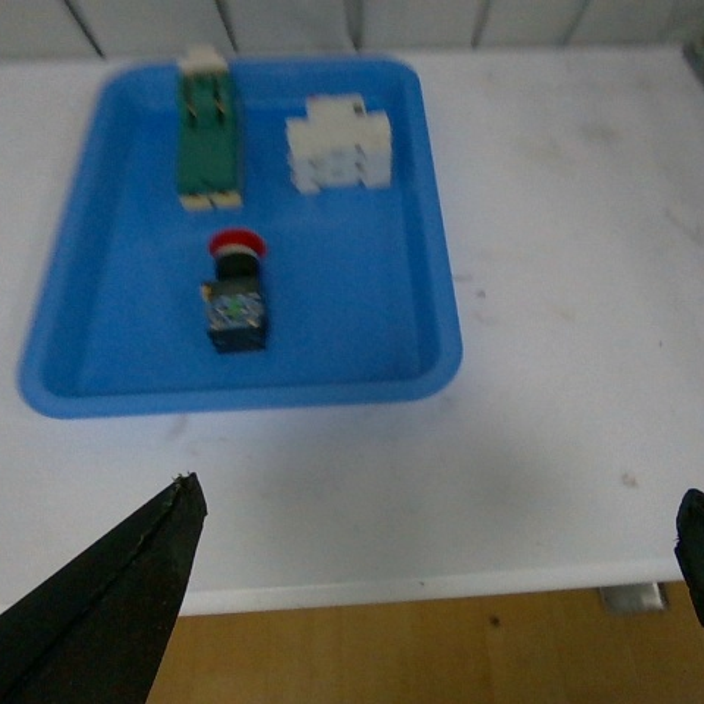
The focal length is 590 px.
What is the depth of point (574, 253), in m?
0.415
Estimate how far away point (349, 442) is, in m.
0.343
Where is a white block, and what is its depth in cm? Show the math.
Position in the image: (339, 144)
Opposite edges: (288, 147), (390, 138)
Span in pixels = √((390 - 288)² + (147 - 138)²) = 102 px
True span ≈ 7.3 cm
Distance = focal length × true span / span in pixels = 590 × 7.3 / 102 = 42.2 cm
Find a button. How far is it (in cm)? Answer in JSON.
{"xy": [236, 294], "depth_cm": 34.8}
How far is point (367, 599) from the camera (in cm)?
29.9
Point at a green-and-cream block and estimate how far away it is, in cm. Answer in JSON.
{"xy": [207, 134], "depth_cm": 42.5}
